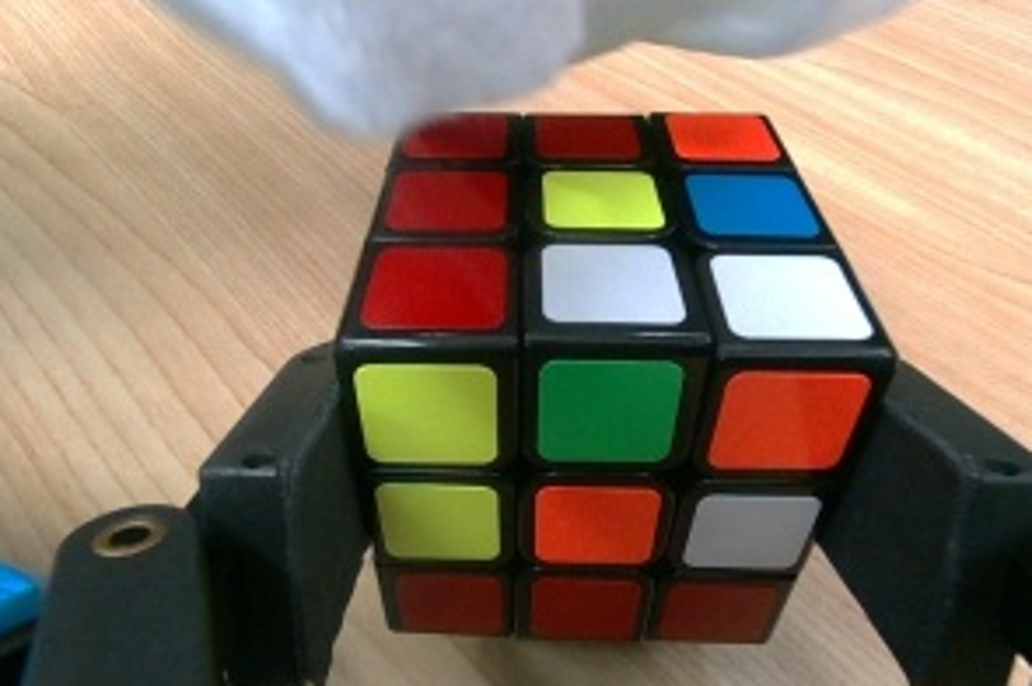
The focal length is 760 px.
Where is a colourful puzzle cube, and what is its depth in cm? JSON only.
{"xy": [606, 400], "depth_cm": 7.4}
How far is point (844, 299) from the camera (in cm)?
7.6
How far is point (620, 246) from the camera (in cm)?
8.0
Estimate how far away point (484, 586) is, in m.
0.093
